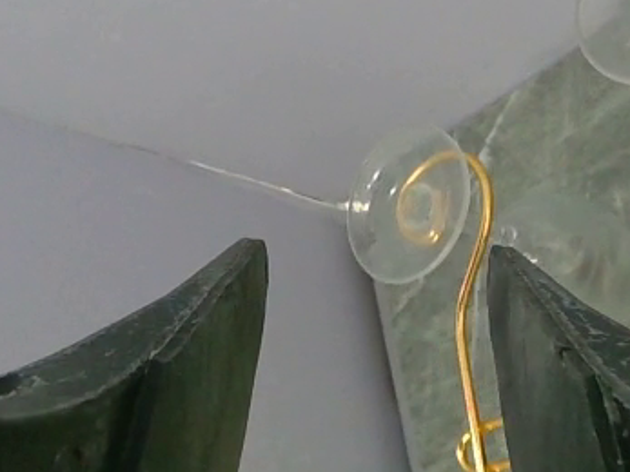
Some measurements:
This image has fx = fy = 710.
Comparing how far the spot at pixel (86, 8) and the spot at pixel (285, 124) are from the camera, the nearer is the spot at pixel (86, 8).
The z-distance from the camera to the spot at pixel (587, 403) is 3 inches.
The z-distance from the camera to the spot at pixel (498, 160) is 23 inches.
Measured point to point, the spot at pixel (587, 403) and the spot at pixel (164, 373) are 2 inches apart.
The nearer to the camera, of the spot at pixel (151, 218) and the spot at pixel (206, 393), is the spot at pixel (206, 393).
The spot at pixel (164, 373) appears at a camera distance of 3 inches.
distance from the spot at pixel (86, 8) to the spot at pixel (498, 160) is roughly 13 inches
